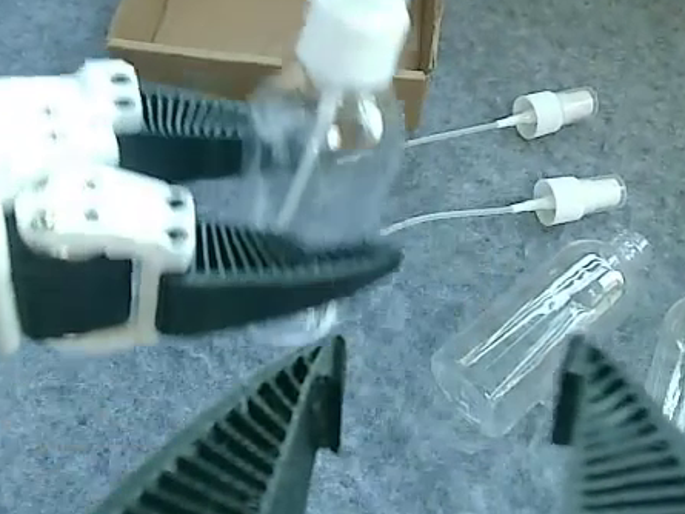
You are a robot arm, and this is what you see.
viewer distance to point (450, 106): 37 cm
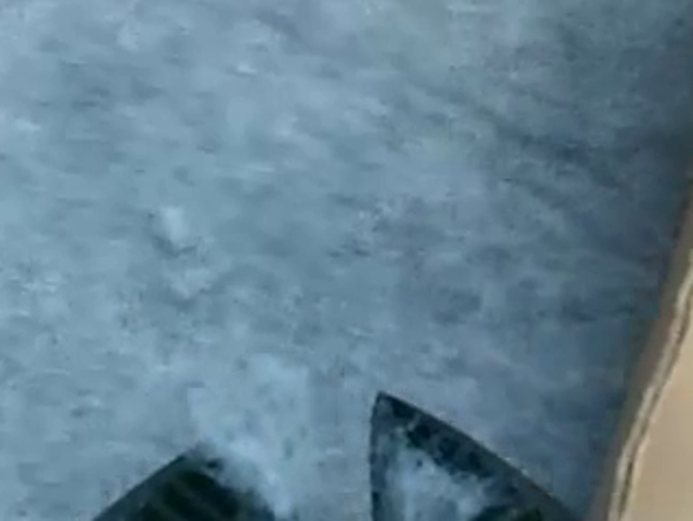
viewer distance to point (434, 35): 15 cm
